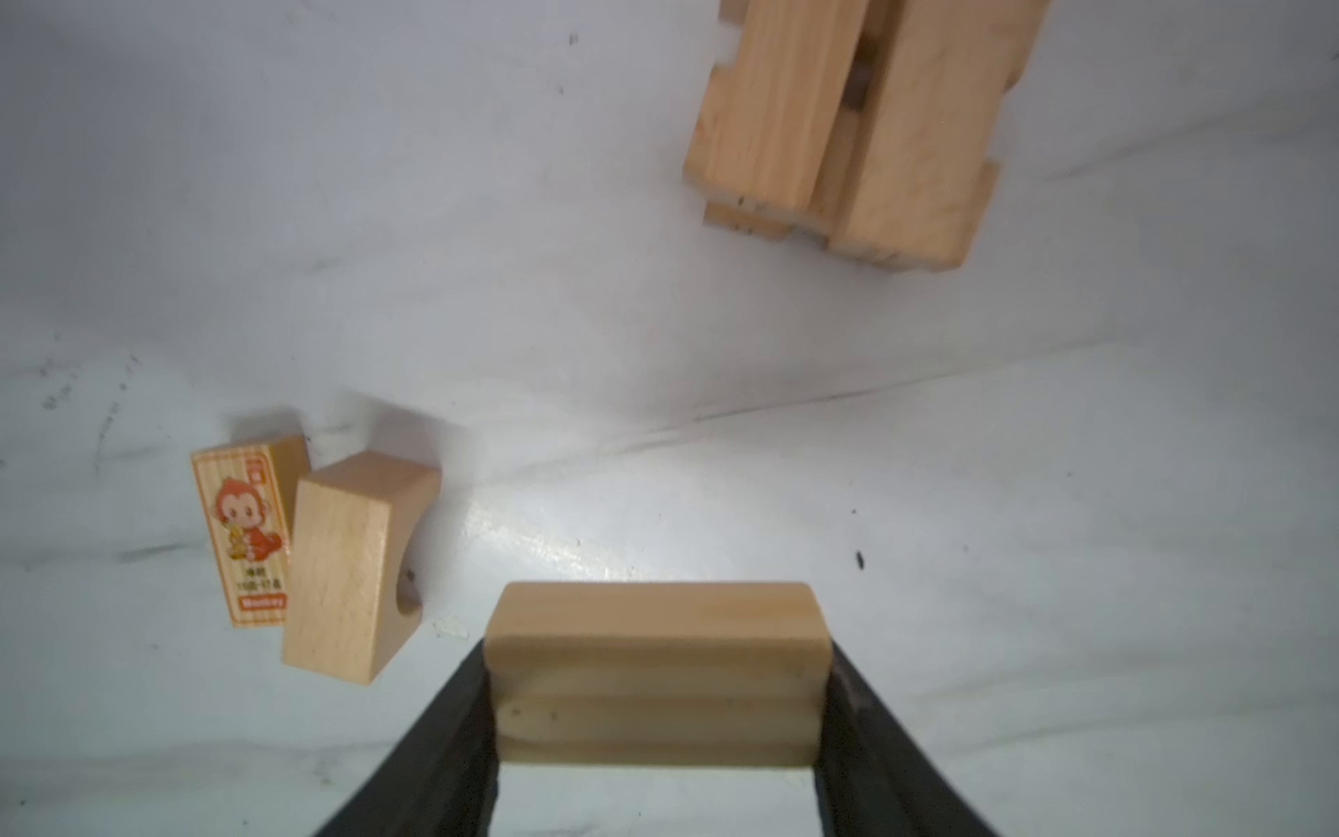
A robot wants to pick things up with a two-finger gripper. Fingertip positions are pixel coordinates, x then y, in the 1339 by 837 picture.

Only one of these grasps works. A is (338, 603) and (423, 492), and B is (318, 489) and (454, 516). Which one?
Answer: B

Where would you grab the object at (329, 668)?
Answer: [[361, 420], [399, 668]]

